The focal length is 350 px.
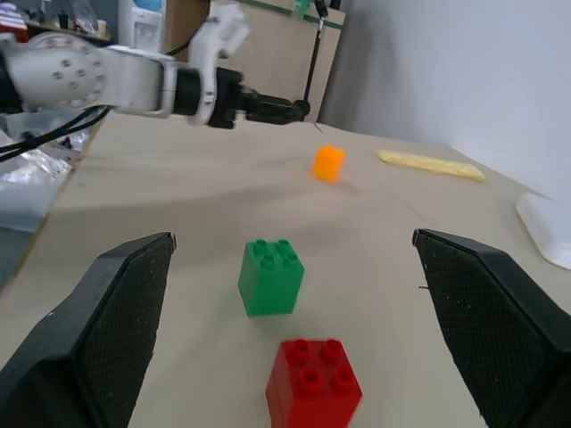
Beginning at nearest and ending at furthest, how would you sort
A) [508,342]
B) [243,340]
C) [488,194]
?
[508,342] < [243,340] < [488,194]

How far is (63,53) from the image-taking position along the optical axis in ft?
0.826

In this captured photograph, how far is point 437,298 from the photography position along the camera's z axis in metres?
0.091

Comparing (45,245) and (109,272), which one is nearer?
(109,272)

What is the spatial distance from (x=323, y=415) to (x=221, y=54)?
305mm

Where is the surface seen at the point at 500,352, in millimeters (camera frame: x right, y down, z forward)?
(42, 27, 67)

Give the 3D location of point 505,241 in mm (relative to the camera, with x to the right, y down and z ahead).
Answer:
(277, 37, 430)

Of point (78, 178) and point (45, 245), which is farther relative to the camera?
point (78, 178)

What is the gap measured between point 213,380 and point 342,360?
6.9 cm

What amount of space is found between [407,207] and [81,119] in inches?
15.21

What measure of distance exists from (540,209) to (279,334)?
46.4 cm

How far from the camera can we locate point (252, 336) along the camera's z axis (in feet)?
0.710

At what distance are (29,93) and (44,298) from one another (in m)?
0.148

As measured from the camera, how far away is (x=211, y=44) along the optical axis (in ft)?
1.026

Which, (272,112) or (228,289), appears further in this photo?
(272,112)

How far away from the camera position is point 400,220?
0.418 metres

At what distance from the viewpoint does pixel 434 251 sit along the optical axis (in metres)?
0.092

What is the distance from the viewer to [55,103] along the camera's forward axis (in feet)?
0.864

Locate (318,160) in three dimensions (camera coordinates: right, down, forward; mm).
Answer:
(52, -71, 487)

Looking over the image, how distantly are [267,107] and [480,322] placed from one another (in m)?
0.327

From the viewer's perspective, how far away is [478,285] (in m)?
0.073

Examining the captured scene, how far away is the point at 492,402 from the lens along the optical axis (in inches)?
2.70

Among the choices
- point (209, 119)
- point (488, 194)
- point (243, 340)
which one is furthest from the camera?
point (488, 194)
